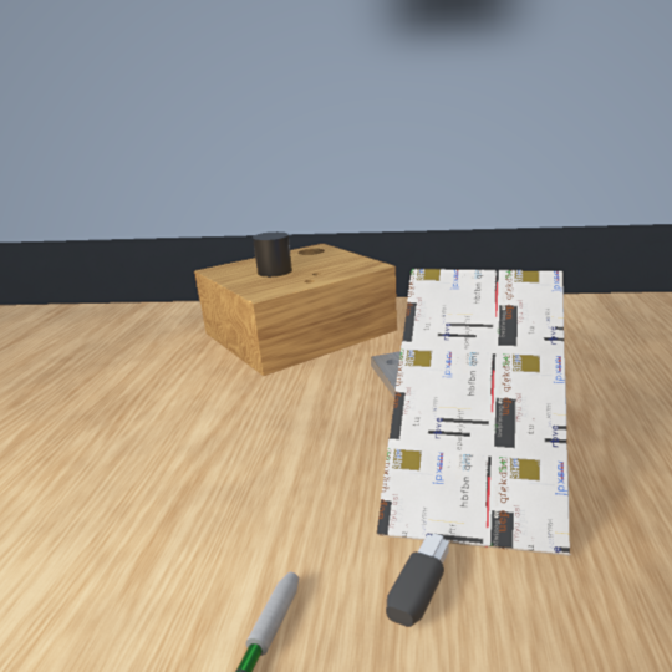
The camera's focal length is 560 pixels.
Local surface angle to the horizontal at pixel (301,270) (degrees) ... 0°
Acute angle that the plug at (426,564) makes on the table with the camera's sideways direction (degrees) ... 60°
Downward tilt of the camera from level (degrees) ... 23°
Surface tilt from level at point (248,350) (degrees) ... 90°
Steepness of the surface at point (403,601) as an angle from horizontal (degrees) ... 15°
